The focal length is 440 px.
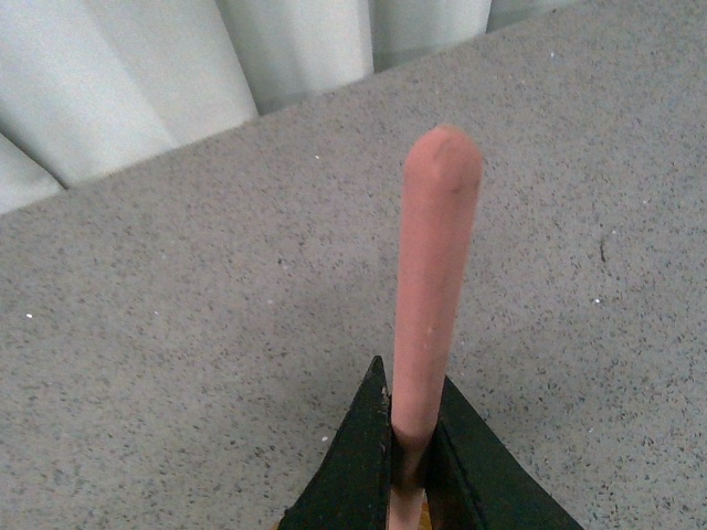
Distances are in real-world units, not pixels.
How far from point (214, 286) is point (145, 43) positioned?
16.0cm

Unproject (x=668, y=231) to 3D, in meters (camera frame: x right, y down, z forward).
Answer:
(0.205, -0.025, 0.284)

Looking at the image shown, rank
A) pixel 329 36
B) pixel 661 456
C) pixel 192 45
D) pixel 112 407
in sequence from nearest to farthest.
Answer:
pixel 661 456 < pixel 112 407 < pixel 192 45 < pixel 329 36

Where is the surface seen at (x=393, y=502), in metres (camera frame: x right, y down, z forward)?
(0.008, 0.047, 0.088)

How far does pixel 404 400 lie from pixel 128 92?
12.42 inches

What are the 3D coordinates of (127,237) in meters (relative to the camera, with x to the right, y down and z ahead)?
(-0.165, -0.024, 0.320)

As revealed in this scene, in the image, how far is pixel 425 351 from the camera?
6.7cm

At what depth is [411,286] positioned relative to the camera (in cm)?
6.2

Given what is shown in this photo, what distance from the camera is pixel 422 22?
1.268ft

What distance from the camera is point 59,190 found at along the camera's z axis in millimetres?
348

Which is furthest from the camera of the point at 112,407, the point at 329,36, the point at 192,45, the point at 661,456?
the point at 329,36

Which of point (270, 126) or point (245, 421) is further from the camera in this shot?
point (270, 126)

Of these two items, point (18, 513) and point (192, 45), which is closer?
point (18, 513)

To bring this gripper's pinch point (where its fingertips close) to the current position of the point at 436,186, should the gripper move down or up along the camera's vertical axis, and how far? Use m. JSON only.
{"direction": "up", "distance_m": 0.033}

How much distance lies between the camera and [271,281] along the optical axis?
29.5cm

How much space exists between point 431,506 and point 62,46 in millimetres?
323

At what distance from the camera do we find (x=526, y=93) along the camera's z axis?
1.129 ft

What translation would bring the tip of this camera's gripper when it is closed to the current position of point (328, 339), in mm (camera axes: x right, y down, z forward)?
(-23, 21, 174)

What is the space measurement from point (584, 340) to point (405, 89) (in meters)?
0.233

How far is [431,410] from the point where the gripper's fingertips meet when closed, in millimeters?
24

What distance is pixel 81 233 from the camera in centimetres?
32.5

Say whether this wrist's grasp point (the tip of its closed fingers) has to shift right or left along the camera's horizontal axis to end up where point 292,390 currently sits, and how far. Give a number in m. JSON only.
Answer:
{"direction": "left", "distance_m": 0.045}

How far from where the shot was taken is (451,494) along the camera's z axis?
0.219 feet

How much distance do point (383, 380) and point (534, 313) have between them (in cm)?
21.0

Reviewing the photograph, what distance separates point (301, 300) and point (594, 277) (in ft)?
0.615

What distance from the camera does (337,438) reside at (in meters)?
0.073
